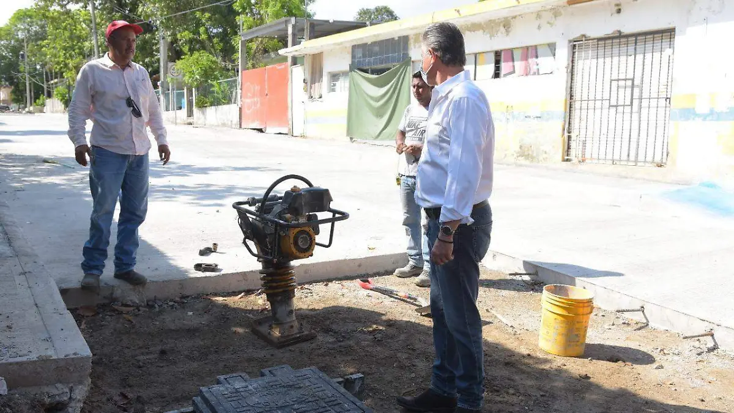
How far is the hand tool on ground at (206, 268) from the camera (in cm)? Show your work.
Edges: (193, 268), (220, 268)
Physical size ≈ 21.4 cm
Apparent size = 220 − 193 = 27 px
Focal length ≈ 630 px
Depth = focal length × physical size ÷ apparent size = 630 × 21.4 ÷ 27 = 499.3 cm
